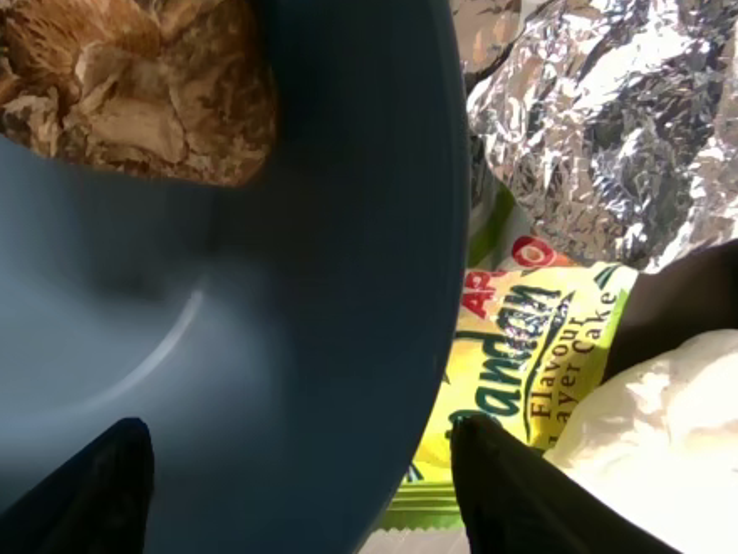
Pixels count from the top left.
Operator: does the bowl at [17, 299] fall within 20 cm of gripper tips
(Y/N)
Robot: Y
